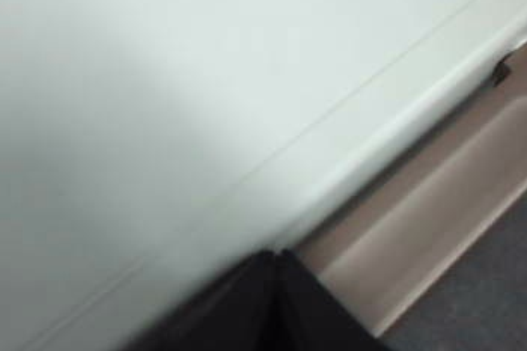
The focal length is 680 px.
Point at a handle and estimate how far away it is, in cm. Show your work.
Pixel: (378, 252)
Edges: (427, 145), (498, 217)
Apparent span = √((498 - 427)² + (217 - 145)²) = 101 px
True span ≈ 2.3 cm
Distance from the camera = focal length · true span / apparent span = 680 · 2.3 / 101 = 15.5 cm
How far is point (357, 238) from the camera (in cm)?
14.9
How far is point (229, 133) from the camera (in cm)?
14.4
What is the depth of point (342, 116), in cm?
14.7
